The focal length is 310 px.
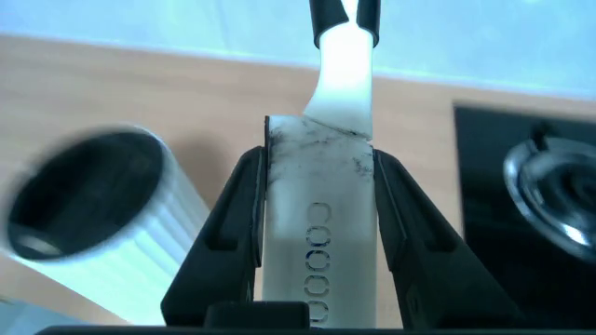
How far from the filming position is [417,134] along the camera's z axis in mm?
590

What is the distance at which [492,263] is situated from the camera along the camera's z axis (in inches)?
16.50

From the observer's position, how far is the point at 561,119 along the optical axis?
0.579 metres

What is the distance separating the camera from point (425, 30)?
606 millimetres

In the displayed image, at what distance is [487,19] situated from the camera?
563 mm

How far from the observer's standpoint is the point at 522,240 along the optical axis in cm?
44.0

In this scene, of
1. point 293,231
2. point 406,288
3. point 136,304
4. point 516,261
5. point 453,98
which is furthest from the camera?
point 453,98

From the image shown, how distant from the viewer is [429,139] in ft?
1.897

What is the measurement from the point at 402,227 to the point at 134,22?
0.890m

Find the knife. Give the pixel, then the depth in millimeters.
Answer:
[321,232], 117 millimeters

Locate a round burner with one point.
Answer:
(549, 186)

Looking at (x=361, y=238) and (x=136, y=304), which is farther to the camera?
(x=136, y=304)

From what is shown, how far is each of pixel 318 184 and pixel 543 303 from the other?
1.465 feet

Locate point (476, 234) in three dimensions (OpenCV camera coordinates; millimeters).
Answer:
(271, 100, 453)

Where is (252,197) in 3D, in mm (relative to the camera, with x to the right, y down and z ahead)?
(-15, 10, 102)

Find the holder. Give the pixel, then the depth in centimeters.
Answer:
(94, 223), 25.8 centimeters

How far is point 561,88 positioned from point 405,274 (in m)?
0.784

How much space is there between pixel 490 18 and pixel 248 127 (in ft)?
1.659

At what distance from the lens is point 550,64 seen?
60.1 centimetres

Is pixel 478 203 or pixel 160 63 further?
pixel 160 63
